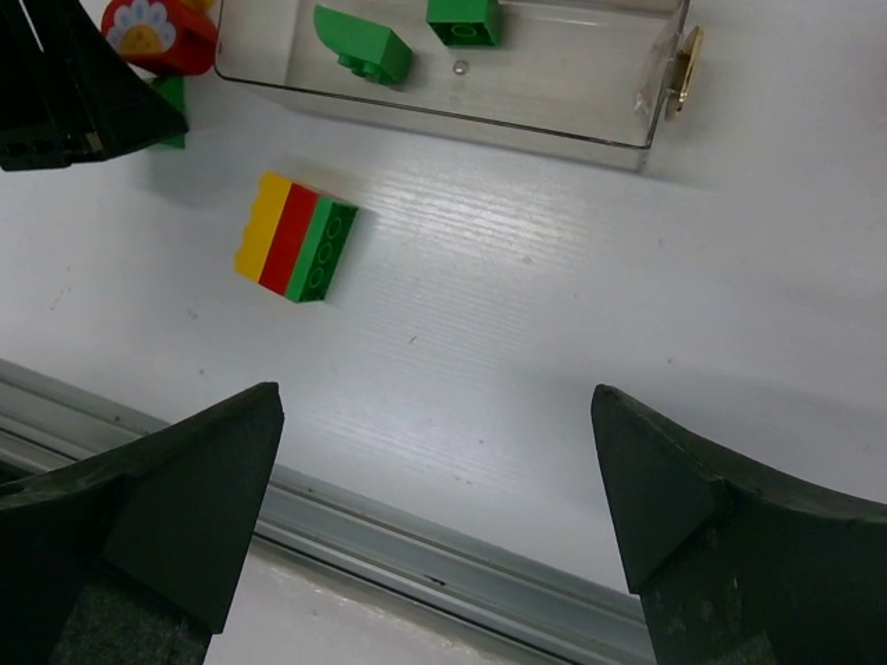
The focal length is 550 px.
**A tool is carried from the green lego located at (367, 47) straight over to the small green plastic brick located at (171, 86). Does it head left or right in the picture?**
left

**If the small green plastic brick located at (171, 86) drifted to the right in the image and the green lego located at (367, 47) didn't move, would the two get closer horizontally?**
yes

